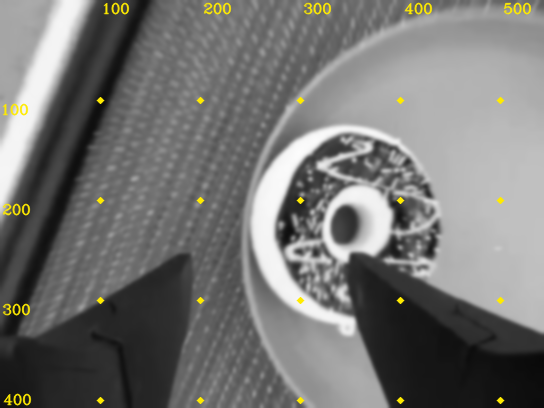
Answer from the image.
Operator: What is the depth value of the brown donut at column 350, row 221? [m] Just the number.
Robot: 0.155
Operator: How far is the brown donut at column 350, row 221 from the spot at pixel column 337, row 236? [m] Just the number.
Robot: 0.008
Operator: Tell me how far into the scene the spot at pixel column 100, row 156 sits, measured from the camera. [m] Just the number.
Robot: 0.182
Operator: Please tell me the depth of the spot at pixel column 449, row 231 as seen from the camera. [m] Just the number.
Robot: 0.178
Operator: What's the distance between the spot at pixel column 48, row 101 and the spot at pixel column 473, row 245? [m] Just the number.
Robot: 0.210
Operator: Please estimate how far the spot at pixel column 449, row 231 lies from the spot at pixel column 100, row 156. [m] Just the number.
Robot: 0.174
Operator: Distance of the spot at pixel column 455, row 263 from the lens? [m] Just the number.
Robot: 0.178
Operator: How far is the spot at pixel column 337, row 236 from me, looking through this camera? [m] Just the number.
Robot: 0.156
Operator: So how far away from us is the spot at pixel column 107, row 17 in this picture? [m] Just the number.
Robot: 0.169
